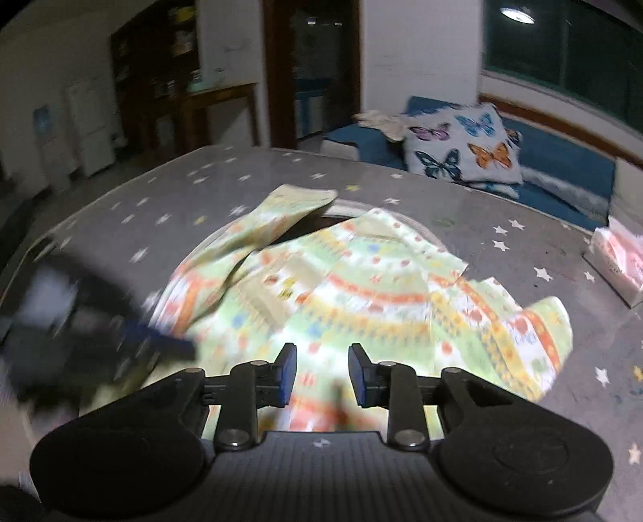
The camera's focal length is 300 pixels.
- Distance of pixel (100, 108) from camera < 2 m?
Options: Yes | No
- No
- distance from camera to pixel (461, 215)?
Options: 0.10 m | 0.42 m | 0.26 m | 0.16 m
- 0.42 m
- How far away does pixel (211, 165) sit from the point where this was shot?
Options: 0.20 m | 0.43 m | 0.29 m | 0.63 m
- 0.63 m
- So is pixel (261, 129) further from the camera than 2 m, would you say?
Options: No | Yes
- Yes
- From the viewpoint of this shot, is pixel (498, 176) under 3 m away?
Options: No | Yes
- Yes
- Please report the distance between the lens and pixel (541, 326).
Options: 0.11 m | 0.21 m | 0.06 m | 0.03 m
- 0.21 m
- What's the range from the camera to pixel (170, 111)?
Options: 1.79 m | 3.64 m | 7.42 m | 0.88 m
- 1.79 m
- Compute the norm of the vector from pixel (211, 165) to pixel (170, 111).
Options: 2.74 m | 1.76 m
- 1.76 m
